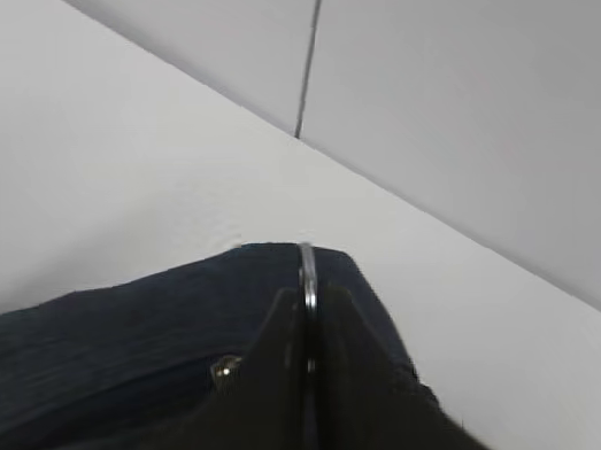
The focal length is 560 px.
the spot at pixel (544, 370)–the grey panelled wall at pixel (499, 103) distance ... 200 mm.
extra camera distance the spot at pixel (97, 117) compared to the spot at pixel (544, 370) ... 140 mm.
depth to the grey panelled wall at pixel (499, 103) ... 423 mm.
farthest of the spot at pixel (523, 371) and the spot at pixel (46, 191) ... The spot at pixel (46, 191).
the spot at pixel (123, 225) z distance from camera ... 465 mm.
